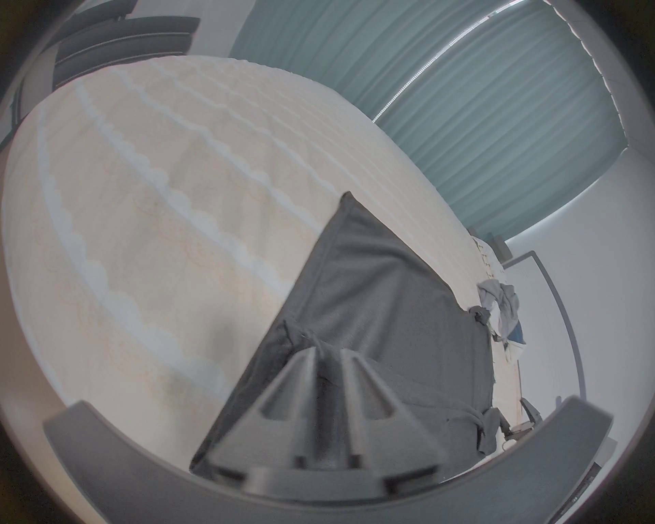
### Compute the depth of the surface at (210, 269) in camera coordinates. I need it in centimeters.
I'd estimate 10.1 cm.

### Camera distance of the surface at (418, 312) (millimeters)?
It's 199 mm away.

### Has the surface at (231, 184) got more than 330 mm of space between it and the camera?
no

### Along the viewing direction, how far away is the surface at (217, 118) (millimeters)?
It's about 158 mm away.

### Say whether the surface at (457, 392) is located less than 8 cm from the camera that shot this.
no

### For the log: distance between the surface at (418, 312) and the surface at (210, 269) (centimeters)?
They're about 21.9 cm apart.

